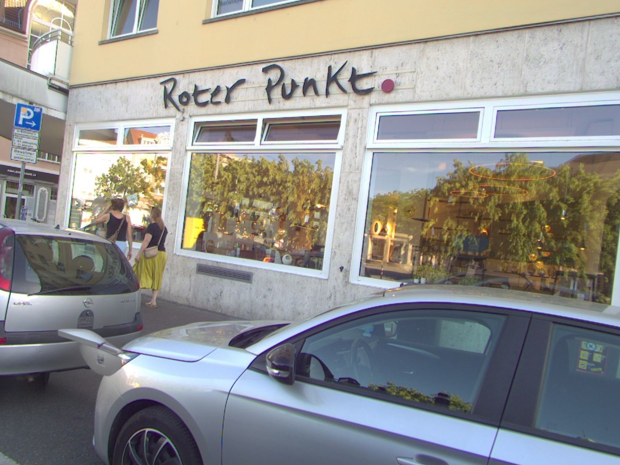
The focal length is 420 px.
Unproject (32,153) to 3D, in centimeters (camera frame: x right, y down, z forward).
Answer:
(-495, -136, 724)

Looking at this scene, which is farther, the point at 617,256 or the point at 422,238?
the point at 422,238

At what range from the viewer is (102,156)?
1025cm

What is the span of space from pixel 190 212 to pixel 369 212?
365cm

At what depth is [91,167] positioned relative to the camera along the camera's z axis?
33.4 feet

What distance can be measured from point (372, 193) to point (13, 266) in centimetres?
499

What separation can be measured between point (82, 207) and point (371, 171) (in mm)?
7352

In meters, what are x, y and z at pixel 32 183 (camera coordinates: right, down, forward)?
(-16.48, -2.84, 24.06)

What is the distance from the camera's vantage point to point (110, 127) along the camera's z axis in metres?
9.19

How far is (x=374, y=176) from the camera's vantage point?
6.85 metres

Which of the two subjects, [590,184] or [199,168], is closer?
[199,168]

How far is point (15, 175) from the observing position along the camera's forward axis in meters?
23.4

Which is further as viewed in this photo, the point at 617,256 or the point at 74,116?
the point at 74,116

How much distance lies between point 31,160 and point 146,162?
783cm

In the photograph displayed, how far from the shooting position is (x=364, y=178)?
6.57 m

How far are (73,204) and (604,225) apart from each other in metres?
10.8

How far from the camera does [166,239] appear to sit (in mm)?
7374

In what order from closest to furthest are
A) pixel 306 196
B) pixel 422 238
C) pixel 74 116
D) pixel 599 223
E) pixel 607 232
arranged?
pixel 607 232 < pixel 599 223 < pixel 74 116 < pixel 422 238 < pixel 306 196

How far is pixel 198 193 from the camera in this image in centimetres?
846

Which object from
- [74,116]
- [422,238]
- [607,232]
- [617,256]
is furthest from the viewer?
[422,238]

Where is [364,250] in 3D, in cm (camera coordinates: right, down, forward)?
(82, 27, 658)

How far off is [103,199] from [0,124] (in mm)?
3906

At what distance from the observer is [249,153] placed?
7499mm
